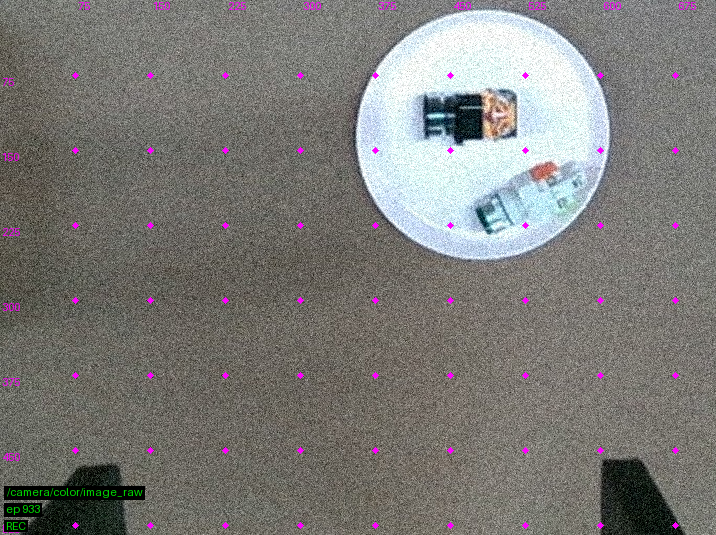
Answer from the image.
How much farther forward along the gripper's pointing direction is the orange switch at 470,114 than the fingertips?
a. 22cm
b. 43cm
b. 43cm
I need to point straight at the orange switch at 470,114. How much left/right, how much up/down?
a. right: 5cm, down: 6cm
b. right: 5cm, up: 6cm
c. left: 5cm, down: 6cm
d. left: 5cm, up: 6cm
b. right: 5cm, up: 6cm
